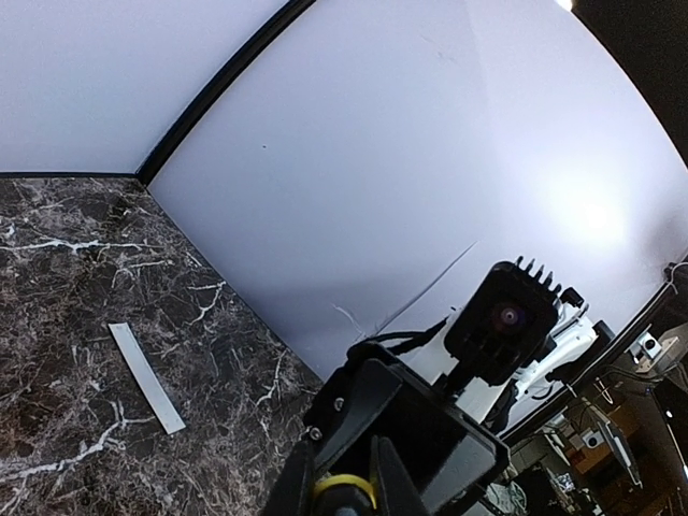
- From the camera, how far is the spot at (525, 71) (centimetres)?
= 61.0
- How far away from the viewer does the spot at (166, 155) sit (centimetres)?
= 73.6
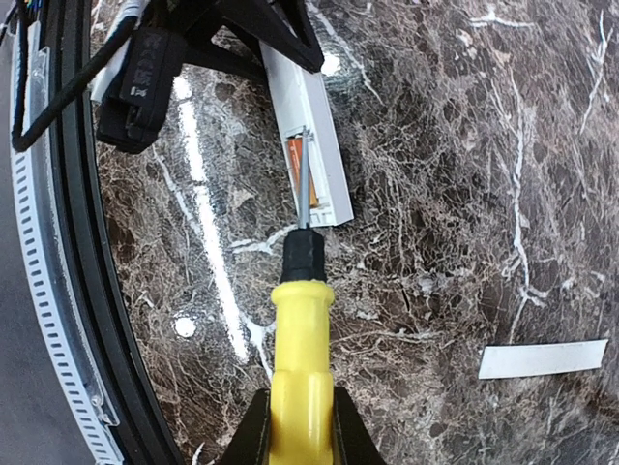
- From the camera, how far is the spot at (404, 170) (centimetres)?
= 22.8
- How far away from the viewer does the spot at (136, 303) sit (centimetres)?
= 25.3
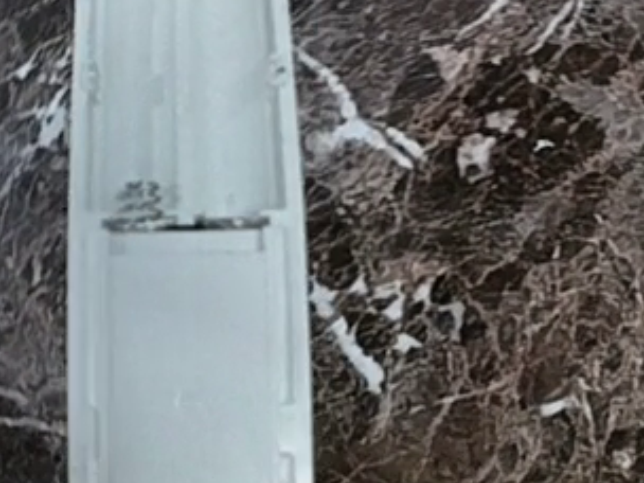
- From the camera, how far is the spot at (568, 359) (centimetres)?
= 20.5
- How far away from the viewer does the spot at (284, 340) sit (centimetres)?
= 8.6
